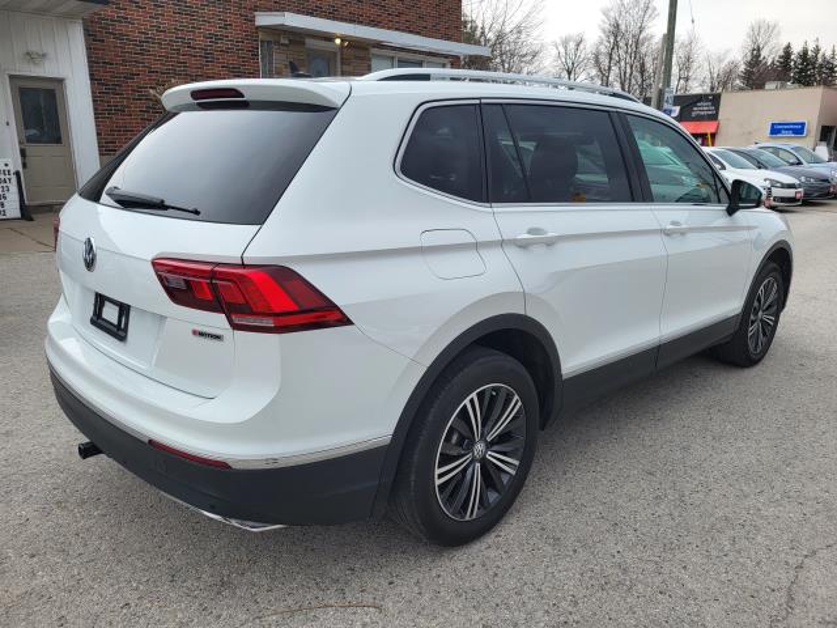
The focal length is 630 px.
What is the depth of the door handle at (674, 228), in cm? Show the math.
Opposite edges: (662, 229), (688, 227)
Physical span ≈ 12.0 cm
Span in pixels = sqrt((688 - 662)^2 + (229 - 227)^2) = 26 px
Distance = focal length * physical span / span in pixels = 630 * 12.0 / 26 = 290.8 cm
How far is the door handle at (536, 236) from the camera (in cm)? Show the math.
Opposite edges: (512, 238), (559, 234)
Physical span ≈ 16.4 cm
Span in pixels = sqrt((559 - 512)^2 + (238 - 234)^2) = 47 px
Distance = focal length * physical span / span in pixels = 630 * 16.4 / 47 = 219.8 cm
